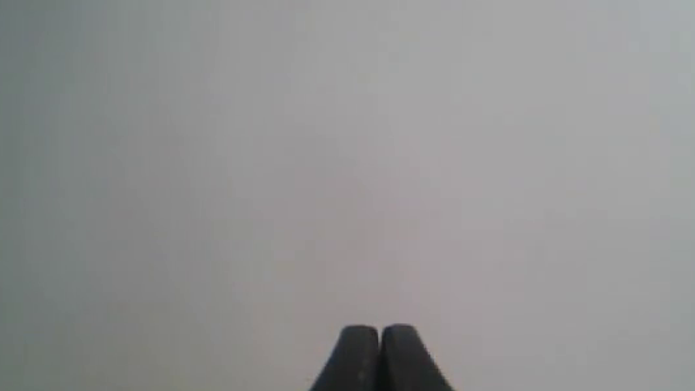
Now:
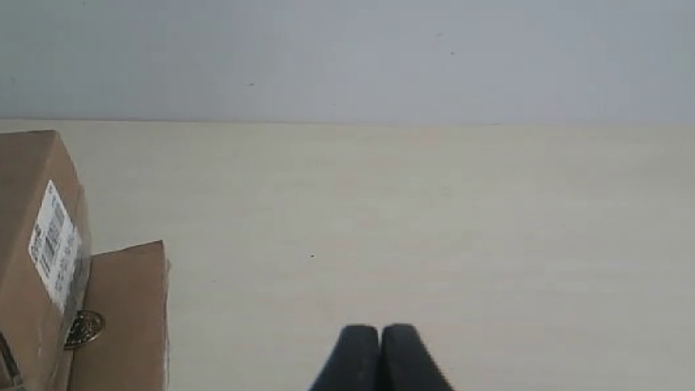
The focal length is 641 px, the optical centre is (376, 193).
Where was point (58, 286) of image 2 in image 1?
out of view
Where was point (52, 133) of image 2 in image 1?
out of view
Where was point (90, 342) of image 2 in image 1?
out of view
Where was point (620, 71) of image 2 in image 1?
out of view
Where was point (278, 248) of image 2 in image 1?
out of view
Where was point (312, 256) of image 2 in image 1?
out of view
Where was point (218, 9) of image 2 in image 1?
[306, 337]
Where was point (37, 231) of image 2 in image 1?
out of view
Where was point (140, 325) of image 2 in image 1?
out of view
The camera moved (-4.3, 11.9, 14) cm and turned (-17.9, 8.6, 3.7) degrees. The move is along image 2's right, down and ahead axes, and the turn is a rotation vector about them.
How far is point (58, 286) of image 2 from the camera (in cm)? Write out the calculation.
Match in image 1: out of view, so can't triangulate
Estimated depth ~ 34.9 cm
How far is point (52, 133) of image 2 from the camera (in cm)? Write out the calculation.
Match in image 1: out of view, so can't triangulate
Estimated depth ~ 41.9 cm
